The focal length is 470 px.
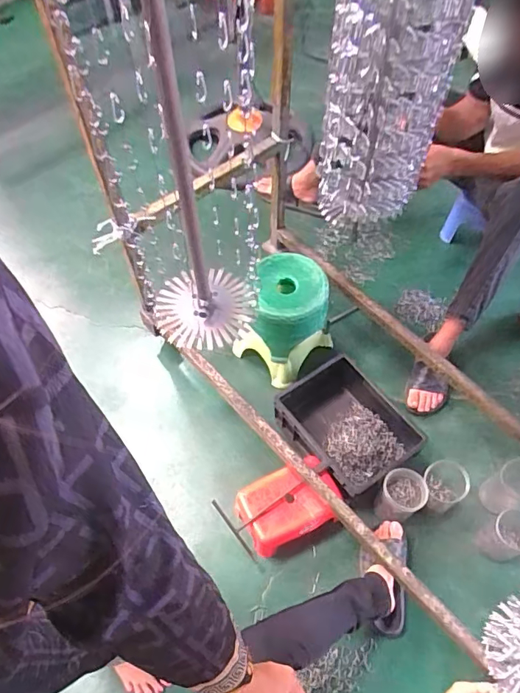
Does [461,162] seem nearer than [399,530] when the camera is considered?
No

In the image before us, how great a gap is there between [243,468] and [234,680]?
0.891 meters

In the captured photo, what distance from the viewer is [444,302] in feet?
5.339

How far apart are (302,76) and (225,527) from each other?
7.667 feet

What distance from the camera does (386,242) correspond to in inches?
72.47

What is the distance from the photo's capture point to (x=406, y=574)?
0.927 m

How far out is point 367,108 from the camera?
112.3 centimetres

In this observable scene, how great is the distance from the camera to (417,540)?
3.833 feet

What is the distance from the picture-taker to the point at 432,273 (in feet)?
5.689

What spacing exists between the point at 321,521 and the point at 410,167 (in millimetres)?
829

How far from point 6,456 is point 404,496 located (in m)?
1.104

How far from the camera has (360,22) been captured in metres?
1.016

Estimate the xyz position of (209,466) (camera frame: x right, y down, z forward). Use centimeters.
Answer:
(-14.3, 35.9, 129.1)

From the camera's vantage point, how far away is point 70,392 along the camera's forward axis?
207mm

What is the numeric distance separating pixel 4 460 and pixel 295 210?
6.134 feet

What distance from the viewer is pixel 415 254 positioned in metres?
1.784

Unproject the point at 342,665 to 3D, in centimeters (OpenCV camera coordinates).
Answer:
(20.0, 75.7, 94.7)

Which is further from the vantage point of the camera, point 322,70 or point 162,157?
point 322,70

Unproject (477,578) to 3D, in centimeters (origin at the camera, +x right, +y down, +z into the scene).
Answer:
(54.9, 58.6, 106.1)

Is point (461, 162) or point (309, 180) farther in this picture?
point (309, 180)

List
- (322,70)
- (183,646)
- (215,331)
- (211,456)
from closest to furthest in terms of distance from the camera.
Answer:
(183,646), (215,331), (211,456), (322,70)

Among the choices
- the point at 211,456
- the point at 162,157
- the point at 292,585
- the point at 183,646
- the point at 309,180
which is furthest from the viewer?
the point at 309,180

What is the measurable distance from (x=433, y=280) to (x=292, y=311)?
68.0 cm
